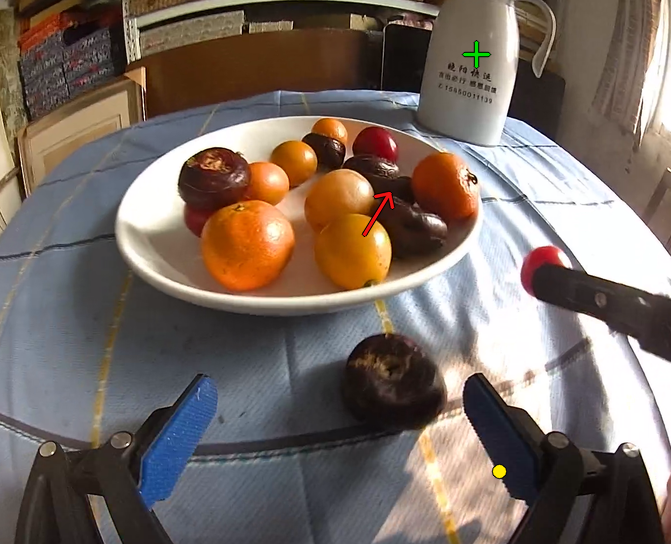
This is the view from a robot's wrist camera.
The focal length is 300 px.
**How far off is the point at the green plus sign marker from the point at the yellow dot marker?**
About 437 mm.

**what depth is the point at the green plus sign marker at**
About 289 mm.

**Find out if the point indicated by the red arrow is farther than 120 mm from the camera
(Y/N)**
Y.

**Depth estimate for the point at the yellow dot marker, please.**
About 68 mm.

